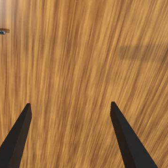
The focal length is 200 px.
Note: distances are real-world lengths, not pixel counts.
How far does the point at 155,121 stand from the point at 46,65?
0.716 ft

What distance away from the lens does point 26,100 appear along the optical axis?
31.1 cm

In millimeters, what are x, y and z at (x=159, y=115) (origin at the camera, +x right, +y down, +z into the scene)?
(132, 55, 350)

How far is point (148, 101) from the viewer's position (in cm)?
33.3

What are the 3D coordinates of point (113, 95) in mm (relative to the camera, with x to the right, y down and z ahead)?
(48, 18, 320)

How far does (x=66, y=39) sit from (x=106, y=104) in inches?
5.07

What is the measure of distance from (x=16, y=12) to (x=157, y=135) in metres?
0.320

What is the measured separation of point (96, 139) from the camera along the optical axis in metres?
0.367

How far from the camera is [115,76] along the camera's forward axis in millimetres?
303

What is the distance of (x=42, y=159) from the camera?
1.259ft

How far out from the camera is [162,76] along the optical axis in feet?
1.019

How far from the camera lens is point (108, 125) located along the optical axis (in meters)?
0.352

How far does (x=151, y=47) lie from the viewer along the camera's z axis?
0.284 metres

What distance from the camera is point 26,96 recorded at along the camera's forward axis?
0.308 m

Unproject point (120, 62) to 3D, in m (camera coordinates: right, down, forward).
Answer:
(0.053, -0.032, 0.292)
